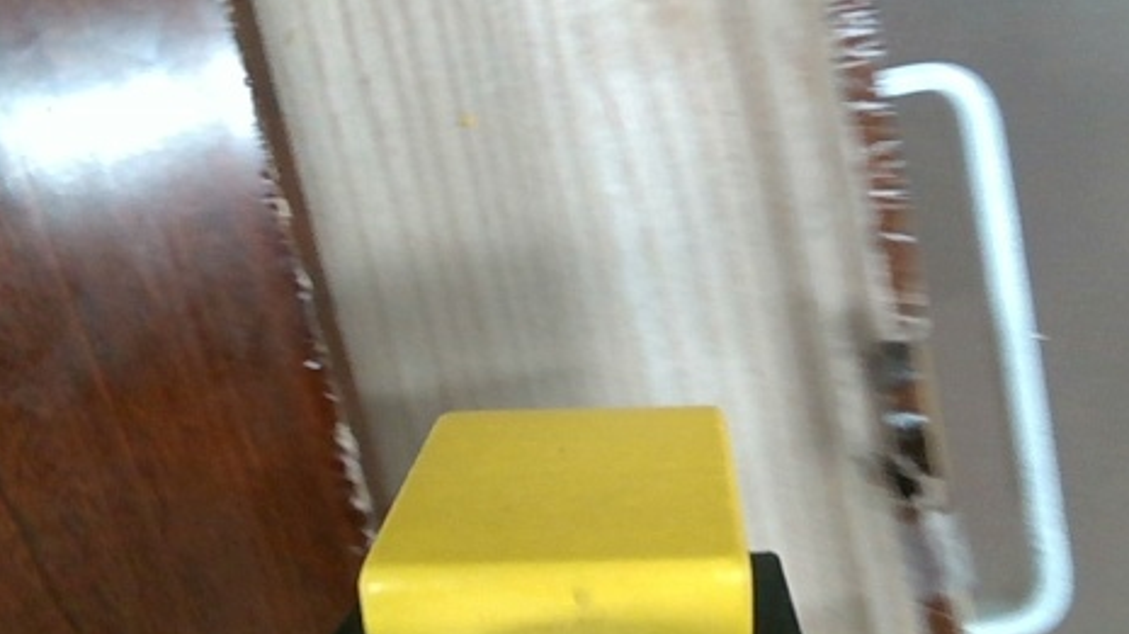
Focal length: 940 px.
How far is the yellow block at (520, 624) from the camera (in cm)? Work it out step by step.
Physical size ≈ 5.0 cm
Endpoints: (365, 629), (756, 618)
Size in pixels = sqrt((756 - 365)^2 + (629 - 618)^2) = 391 px
Distance = focal length * physical size / size in pixels = 940 * 5.0 / 391 = 12.0 cm
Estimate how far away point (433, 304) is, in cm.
29.5
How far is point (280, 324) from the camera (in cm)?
20.5
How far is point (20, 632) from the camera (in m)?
0.23
